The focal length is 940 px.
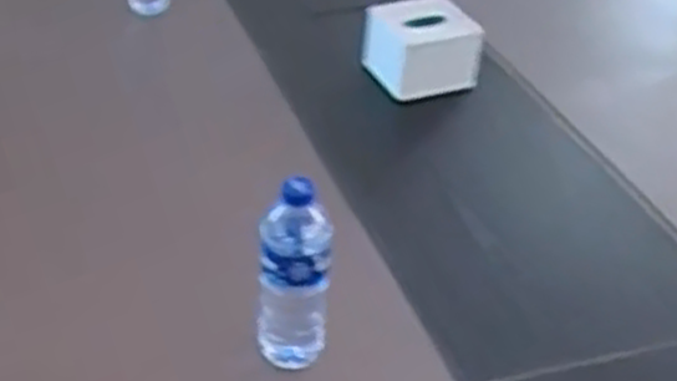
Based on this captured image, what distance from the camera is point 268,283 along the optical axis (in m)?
0.930

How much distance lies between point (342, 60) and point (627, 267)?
505 millimetres

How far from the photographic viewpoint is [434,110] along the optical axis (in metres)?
1.388

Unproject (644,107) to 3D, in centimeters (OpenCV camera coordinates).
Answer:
(44.4, -12.2, 150.5)

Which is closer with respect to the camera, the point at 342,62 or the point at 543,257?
the point at 543,257

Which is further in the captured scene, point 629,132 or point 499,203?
point 629,132

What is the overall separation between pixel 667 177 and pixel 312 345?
0.744 metres

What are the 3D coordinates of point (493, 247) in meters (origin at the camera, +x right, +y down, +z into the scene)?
(0.178, 0.067, 1.164)

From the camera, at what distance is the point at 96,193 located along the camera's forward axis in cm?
183.2

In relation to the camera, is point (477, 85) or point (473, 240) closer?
point (473, 240)

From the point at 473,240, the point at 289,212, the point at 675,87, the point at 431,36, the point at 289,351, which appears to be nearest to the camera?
the point at 289,212

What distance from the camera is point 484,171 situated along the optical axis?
1294mm

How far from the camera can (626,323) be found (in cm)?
108.6

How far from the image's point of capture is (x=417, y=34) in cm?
139.2

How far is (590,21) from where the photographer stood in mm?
1740

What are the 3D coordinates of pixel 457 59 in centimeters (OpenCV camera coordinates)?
(16.3, -18.5, 138.6)

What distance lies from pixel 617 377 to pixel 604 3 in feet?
3.173

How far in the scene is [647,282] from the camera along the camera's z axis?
1135 mm

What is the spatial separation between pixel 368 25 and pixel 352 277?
52.3 cm

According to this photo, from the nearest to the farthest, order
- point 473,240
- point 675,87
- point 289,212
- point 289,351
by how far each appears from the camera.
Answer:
1. point 289,212
2. point 289,351
3. point 473,240
4. point 675,87

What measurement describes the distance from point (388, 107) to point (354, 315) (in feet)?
1.415

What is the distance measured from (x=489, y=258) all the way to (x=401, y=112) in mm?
303

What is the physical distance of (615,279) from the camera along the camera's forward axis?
114.0 centimetres
